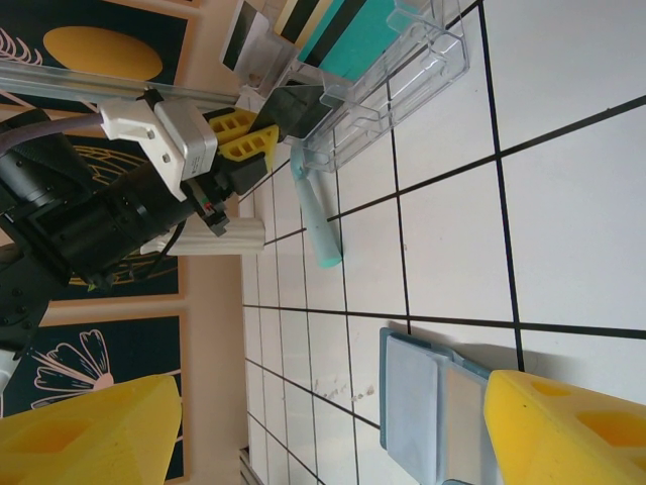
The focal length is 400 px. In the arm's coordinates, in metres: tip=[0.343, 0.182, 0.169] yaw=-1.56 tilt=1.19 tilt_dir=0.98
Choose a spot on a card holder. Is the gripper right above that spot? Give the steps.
Card holder: at (434, 415)
Spot straight below the gripper: right of the picture
Error right in the picture ≈ -0.133 m
Error up in the picture ≈ -0.064 m
Picture right, in the arm's axes = (cos(yaw), sin(yaw)) = (cos(-1.56), sin(-1.56)) = (0.011, -1.000)
Picture up, in the arm's axes = (-sin(yaw), cos(yaw)) = (1.000, 0.011)
Move = error right × picture right + error up × picture up = -0.133 × (0.011, -1.000) + (-0.064) × (1.000, 0.011) = (-0.065, 0.132) m
Target = tip + move = (0.343, 0.182) + (-0.065, 0.132) = (0.278, 0.314) m
Length of the move = √((-0.065)² + 0.132²) = 0.147 m
Lined up (within 0.02 m)? 0.147 ≥ 0.02, so no
